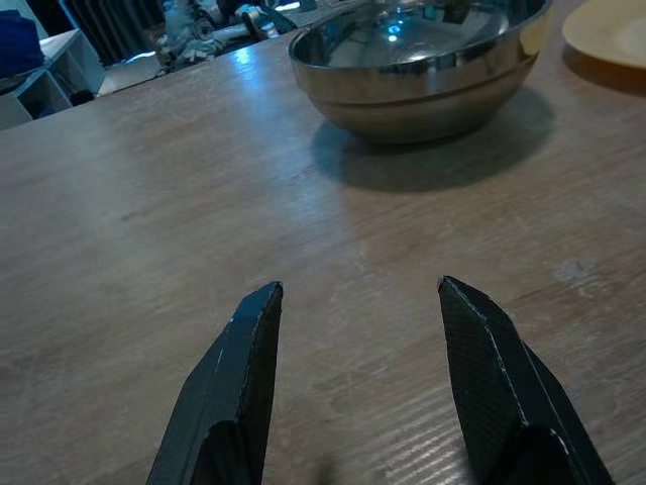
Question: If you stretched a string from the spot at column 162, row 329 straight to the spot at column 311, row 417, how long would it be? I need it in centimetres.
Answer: 9

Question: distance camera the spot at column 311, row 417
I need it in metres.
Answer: 0.15

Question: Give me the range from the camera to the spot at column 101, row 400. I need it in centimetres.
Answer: 18

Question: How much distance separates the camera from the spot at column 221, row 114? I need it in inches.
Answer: 16

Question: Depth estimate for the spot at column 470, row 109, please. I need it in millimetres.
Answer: 231

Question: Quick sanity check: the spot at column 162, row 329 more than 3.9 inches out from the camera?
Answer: yes

